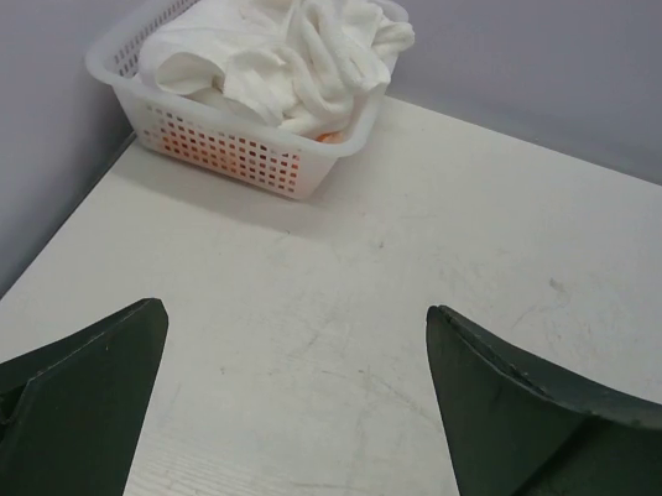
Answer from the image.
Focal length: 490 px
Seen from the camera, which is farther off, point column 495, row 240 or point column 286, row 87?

Point column 495, row 240

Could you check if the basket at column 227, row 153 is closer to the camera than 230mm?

Nope

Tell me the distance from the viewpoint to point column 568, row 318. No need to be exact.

493mm

